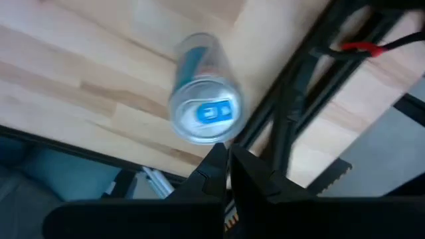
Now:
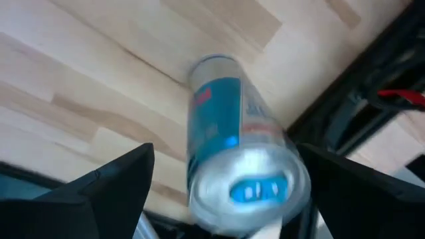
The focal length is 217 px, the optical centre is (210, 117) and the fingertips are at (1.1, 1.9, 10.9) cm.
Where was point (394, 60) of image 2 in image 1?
[346, 16]
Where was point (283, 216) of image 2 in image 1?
[237, 131]
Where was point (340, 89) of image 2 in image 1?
[304, 47]
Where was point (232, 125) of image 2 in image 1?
[193, 71]
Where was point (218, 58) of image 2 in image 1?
[197, 35]
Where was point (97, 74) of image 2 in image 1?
[110, 61]
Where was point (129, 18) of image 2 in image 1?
[129, 14]
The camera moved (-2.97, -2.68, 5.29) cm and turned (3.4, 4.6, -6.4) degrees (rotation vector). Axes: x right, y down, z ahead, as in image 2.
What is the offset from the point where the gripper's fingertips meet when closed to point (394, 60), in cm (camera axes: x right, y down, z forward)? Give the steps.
Same point in image 1: (346, 16)
Lens distortion: small
With the camera's turn undone = (346, 16) rotated by (-3.4, -4.6, 6.4) degrees = (329, 49)
Disparity in x = 329 - 394 = -65 px
Pixels from centre = 329 - 210 = 119 px
Depth = (focal length * move right - pixels from centre * move ahead) / disparity = (217 * (-2.97) - 119 * 5.29) / (-65) = (-644.49 - 629.51) / (-65) = -1274 / (-65) = 19.6 cm
Right of the camera: about 16.8 cm
Down from the camera: about -5.2 cm
Offset = (right, down, depth) - fingertips = (16.8, -5.2, 19.6) - (1.1, 1.9, 10.9) = (15.7, -7.1, 8.7) cm
If I closed now, would that point be between the fingertips? no
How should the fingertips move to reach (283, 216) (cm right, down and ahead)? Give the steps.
Same point in image 1: (237, 131)
Lens distortion: small
With the camera's turn undone = (237, 131) rotated by (-3.4, -4.6, 6.4) degrees = (217, 146)
Disparity in y = 146 - 216 = -70 px
Pixels from centre = 146 - 117 = 29 px
Depth = (focal length * move down - pixels from centre * move ahead) / disparity = (217 * (-2.68) - 29 * 5.29) / (-70) = (-581.56 - 153.41) / (-70) = -734.97 / (-70) = 10.5 cm
Right of the camera = (x - centre x) * depth / focal length = (283 - 210) * 10.5 / 217 = 3.5 cm
Down from the camera = (y - centre y) * depth / focal length = (216 - 117) * 10.5 / 217 = 4.8 cm
Offset = (right, down, depth) - fingertips = (3.5, 4.8, 10.5) - (1.1, 1.9, 10.9) = (2.4, 2.9, -0.4) cm
If I closed now, would that point be between the fingertips? no
